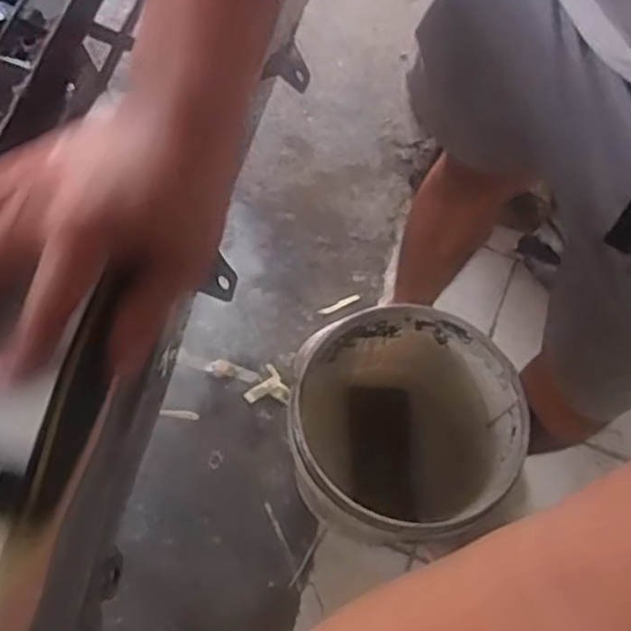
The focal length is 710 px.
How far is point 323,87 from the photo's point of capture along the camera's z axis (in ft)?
5.340

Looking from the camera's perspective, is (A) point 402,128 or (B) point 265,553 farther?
(A) point 402,128

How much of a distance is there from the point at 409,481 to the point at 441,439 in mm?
84

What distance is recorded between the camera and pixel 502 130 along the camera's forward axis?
29.98 inches

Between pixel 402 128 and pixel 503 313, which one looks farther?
pixel 402 128

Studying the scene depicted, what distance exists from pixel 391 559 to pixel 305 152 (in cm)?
82.9

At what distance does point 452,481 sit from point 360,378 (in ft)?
0.722

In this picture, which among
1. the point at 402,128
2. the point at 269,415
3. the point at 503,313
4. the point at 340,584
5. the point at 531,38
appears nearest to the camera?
the point at 531,38

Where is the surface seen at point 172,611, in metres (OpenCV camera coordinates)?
(-0.228, 0.472, 1.101)

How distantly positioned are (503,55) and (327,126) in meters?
0.907

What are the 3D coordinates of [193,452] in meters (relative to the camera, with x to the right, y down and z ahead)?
(-0.209, 0.235, 1.194)

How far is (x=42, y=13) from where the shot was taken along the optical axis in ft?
1.454

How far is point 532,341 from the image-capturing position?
1.377 metres

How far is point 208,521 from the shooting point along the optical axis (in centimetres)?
116.3

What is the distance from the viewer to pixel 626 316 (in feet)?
2.072

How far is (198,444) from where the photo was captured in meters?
1.203

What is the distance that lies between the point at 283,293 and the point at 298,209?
18.9cm

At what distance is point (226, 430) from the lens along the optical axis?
1227mm

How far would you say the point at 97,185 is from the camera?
30.7 cm

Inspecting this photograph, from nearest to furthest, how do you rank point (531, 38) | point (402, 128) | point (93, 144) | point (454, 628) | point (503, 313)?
point (454, 628) < point (93, 144) < point (531, 38) < point (503, 313) < point (402, 128)

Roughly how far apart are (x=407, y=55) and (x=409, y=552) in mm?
1118

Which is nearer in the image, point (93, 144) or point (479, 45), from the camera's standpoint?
point (93, 144)

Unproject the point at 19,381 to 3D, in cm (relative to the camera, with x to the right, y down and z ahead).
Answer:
(-13.3, 3.0, 31.2)
